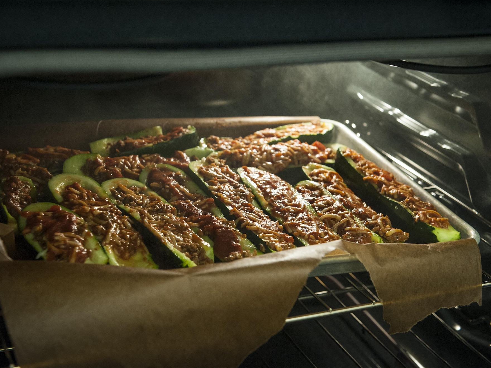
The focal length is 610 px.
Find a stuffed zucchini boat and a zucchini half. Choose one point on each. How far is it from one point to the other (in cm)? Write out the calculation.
Stuffed zucchini boat: at (275, 136), depth ≈ 65.0 cm
Zucchini half: at (393, 205), depth ≈ 56.2 cm
Gap across the image ≈ 12.8 cm
Depth gap = 65.0 − 56.2 = 8.8 cm
Total distance = √(gap across the image² + depth gap²) = √(12.8² + 8.8²) = 15.5 cm
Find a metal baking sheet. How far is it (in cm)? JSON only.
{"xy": [400, 176], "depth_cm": 60.2}
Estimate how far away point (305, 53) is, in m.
0.336
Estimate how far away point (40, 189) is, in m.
0.511
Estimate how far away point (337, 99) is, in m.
0.711
